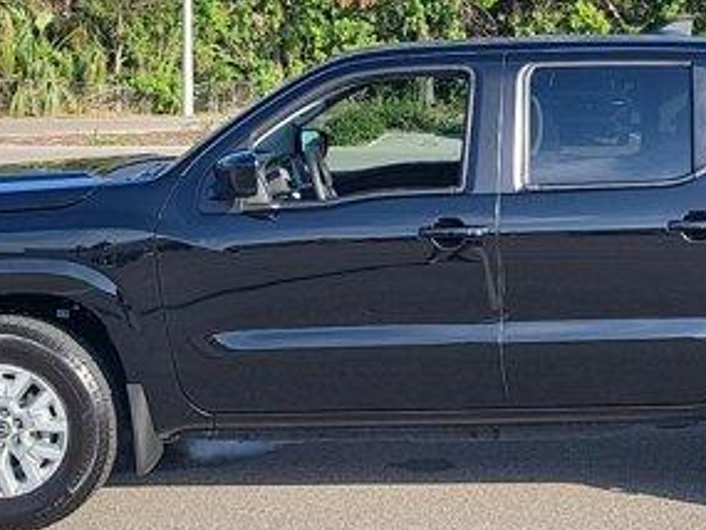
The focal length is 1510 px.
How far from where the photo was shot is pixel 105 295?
5.95m

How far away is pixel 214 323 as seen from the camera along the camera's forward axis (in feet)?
19.5

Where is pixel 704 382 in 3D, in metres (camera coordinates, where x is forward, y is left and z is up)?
(5.85, -1.38, -0.46)

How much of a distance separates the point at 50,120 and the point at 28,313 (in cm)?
3679

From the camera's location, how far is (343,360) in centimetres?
587

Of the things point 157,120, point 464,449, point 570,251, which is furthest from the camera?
point 157,120

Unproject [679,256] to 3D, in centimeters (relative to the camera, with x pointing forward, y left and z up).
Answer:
(574, -126, 3)

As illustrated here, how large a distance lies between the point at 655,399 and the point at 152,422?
78.3 inches

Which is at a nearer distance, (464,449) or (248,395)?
(248,395)

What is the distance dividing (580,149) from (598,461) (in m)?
1.67

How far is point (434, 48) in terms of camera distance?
239 inches

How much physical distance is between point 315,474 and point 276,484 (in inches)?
8.6

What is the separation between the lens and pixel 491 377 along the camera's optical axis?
19.2 feet

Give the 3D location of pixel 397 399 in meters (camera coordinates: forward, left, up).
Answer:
(5.93, -0.17, -0.53)

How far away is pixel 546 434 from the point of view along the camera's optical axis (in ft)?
19.8

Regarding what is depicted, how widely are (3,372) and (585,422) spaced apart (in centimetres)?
227

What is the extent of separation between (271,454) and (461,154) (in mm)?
1926

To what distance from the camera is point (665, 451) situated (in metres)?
6.97

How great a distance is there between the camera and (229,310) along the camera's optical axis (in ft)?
19.4

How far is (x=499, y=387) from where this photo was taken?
19.3ft

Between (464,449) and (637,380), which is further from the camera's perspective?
(464,449)

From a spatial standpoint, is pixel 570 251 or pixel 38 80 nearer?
pixel 570 251

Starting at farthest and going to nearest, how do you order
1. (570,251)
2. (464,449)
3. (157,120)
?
1. (157,120)
2. (464,449)
3. (570,251)
